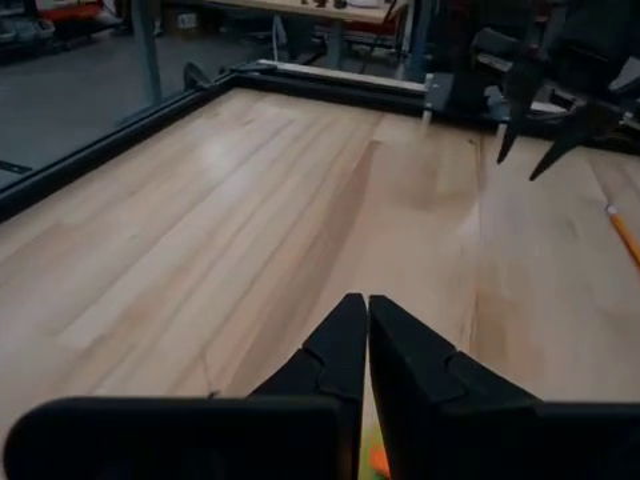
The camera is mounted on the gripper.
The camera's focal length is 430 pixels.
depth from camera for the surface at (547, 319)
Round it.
31 centimeters.
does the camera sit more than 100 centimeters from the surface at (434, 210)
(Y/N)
N.
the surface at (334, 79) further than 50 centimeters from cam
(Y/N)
Y.
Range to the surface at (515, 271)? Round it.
35 centimeters.
